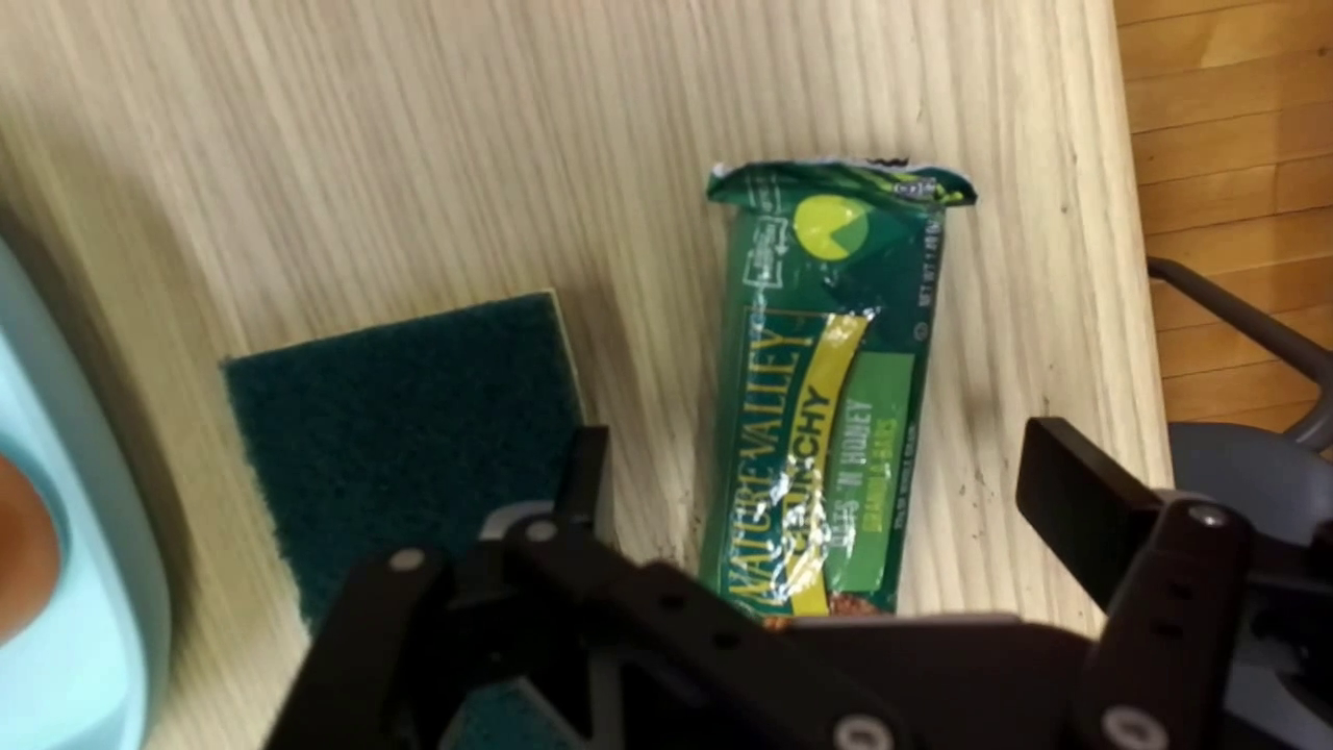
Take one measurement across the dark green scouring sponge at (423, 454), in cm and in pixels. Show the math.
True size ≈ 7.0 cm
Endpoints: (263, 495), (580, 415)
Apparent size = √((580 - 263)² + (495 - 415)²) = 327 px
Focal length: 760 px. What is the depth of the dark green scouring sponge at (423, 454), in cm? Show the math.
Depth = focal length · true size / apparent size = 760 · 7.0 / 327 = 16.3 cm
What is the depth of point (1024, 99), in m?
0.166
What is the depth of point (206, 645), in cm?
18.9
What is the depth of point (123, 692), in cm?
18.9
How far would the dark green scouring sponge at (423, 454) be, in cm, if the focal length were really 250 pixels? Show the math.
Depth = focal length · true size / apparent size = 250 · 7.0 / 327 = 5.4 cm
